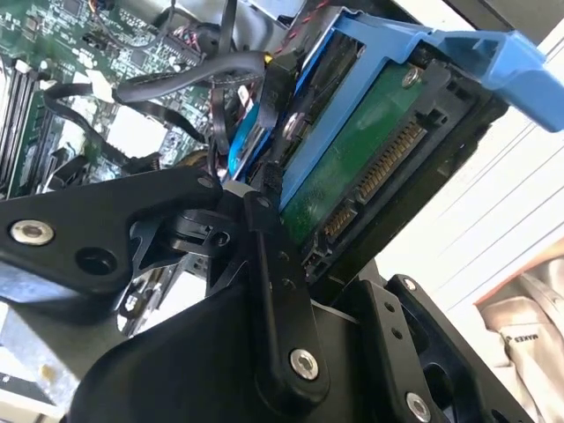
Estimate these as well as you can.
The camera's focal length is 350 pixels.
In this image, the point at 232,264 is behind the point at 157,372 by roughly 46mm.
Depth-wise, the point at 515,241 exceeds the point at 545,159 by 54mm.
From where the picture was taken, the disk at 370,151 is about 99mm away.
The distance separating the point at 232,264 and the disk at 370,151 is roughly 52mm.
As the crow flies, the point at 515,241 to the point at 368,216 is 389mm.
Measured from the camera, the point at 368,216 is 98mm away.
